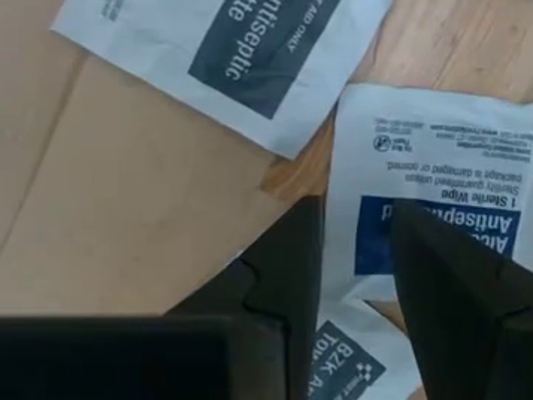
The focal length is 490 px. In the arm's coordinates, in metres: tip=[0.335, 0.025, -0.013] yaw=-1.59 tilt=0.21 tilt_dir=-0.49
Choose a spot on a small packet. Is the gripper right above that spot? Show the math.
Small packet: pixel (456, 151)
Going straight down, the gripper lands at: (356, 214)
Error right in the image ≈ 0.021 m
Error up in the image ≈ 0.015 m
Image right, in the arm's axes = (cos(yaw), sin(yaw)) = (cos(-1.59), sin(-1.59)) = (-0.019, -1.000)
Image up, in the arm's axes = (-sin(yaw), cos(yaw)) = (1.000, -0.019)
Move = error right · image right + error up · image up = 0.021 · (-0.019, -1.000) + 0.015 · (1.000, -0.019) = (0.015, -0.021) m
Target = tip + move = (0.335, 0.025) + (0.015, -0.021) = (0.350, 0.004) m
Length of the move = √(0.015² + (-0.021)²) = 0.026 m
Lined up (within 0.02 m)? 0.026 ≥ 0.02, so no
